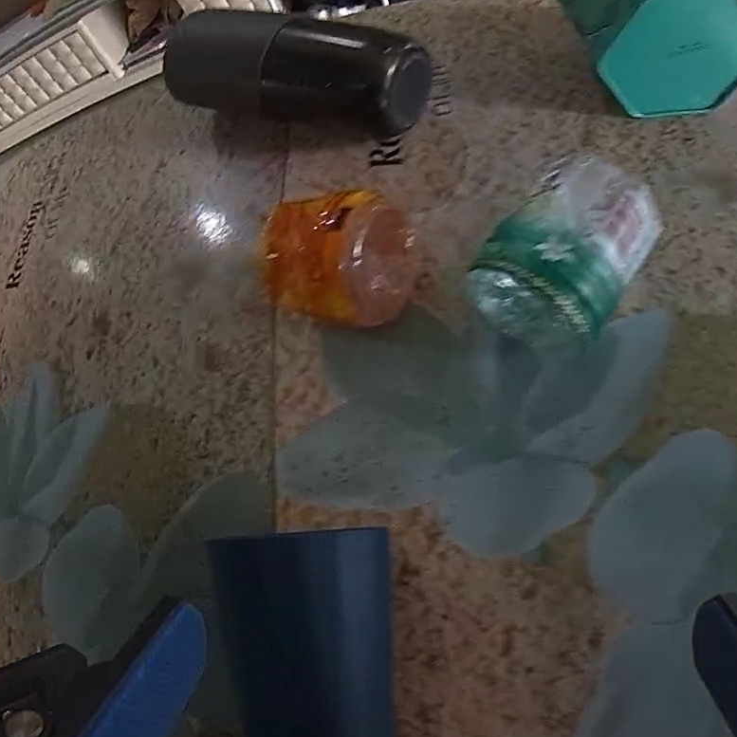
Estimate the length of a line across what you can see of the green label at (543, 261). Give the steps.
Actual size ≈ 6.0 cm
Edges: (492, 231), (616, 303)
Size in the image = sqrt((616 - 492)^2 + (303 - 231)^2) = 143 px
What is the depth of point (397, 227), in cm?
26.5
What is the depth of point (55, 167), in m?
0.393
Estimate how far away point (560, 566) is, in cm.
25.1
